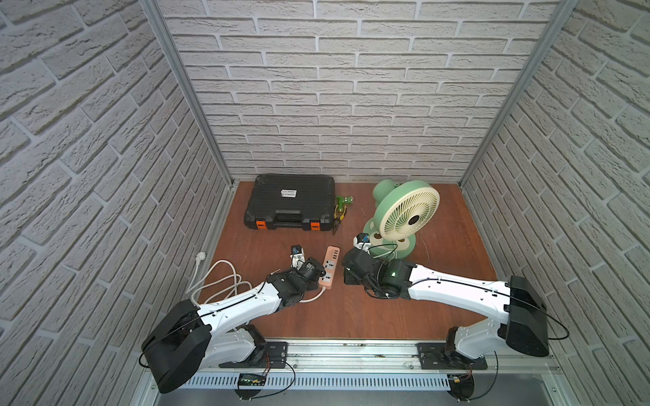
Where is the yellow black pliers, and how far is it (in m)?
(337, 219), 1.070 m
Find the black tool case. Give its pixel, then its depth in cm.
(283, 201), 105.5 cm
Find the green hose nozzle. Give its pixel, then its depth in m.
(348, 200), 1.115 m
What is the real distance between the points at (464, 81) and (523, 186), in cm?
43.1
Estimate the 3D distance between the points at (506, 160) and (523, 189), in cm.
15.3
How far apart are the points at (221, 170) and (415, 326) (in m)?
1.056
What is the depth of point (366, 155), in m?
1.152
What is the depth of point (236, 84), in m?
0.893
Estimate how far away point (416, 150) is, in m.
1.129
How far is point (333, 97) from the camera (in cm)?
93.1
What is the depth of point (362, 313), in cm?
84.4
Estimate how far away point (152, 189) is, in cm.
73.5
